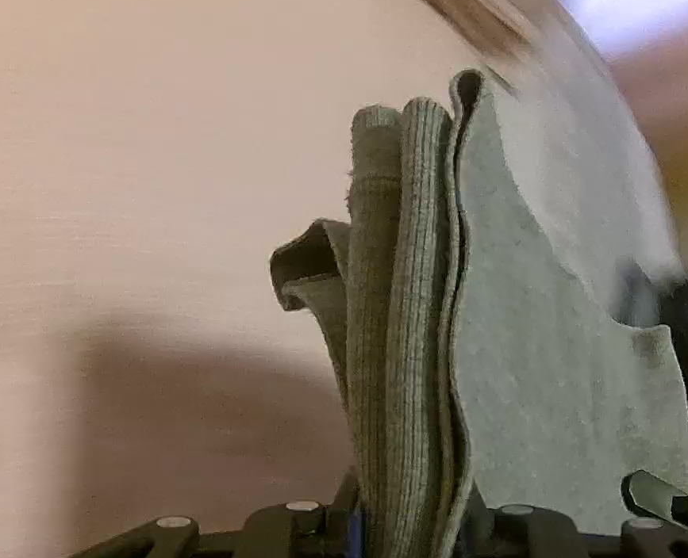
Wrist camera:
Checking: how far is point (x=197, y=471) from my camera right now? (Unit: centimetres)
About 25.0 centimetres.
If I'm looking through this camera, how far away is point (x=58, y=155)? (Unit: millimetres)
About 258 millimetres.
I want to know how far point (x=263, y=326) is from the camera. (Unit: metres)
About 0.316 metres.
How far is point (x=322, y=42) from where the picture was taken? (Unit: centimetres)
About 45.7 centimetres.
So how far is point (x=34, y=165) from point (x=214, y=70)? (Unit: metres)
About 0.152 metres.
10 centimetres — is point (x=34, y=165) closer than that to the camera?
No.
